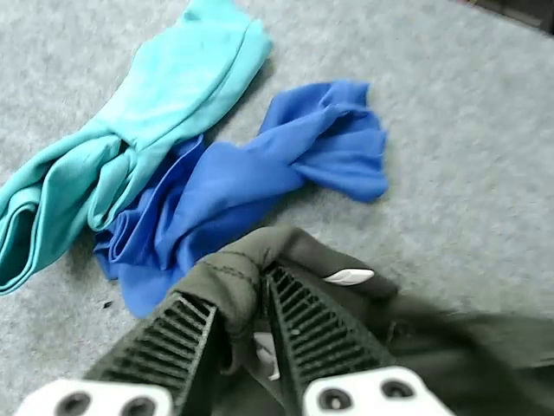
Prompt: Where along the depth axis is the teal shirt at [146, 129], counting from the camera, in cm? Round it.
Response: That's 28 centimeters.

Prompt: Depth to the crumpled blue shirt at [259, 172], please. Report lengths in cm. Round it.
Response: Estimated at 25 centimeters.

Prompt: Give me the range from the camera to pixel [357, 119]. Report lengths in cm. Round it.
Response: 28 centimeters, roughly.

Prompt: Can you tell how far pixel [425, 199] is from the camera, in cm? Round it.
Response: Roughly 31 centimeters.

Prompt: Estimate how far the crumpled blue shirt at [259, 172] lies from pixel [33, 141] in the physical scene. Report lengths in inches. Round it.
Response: They're about 8 inches apart.

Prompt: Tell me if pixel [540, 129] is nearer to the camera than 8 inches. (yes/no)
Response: No

